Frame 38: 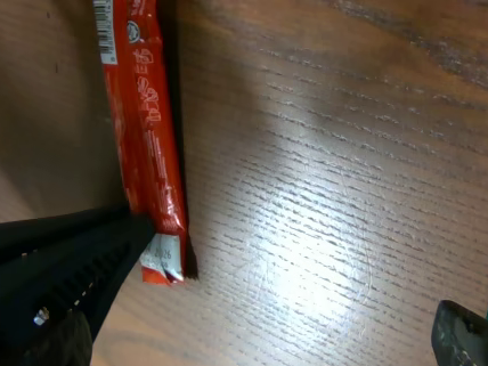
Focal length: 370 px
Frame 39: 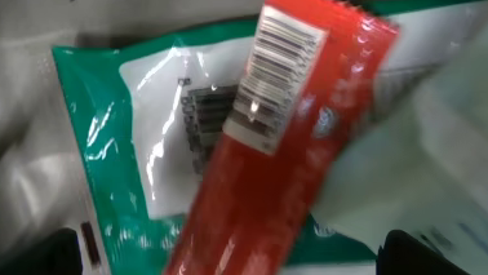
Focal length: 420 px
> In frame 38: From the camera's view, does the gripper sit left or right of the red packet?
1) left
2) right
2) right
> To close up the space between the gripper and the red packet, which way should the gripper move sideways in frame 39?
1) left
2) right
2) right
